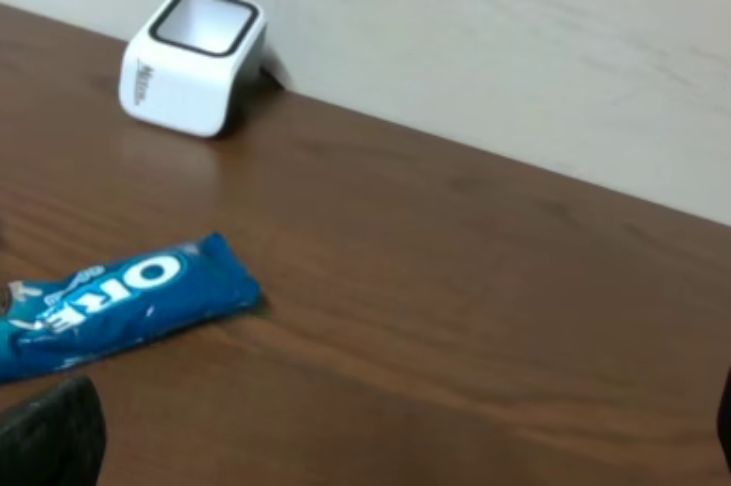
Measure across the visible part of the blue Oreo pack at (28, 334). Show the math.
Real span ≈ 4.3 cm
Edge pixels: (18, 282), (36, 373)
Span in the image = sqrt((36 - 18)^2 + (373 - 282)^2) = 93 px
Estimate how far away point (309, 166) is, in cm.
50.3
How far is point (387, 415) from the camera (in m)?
0.308
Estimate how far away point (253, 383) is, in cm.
30.4
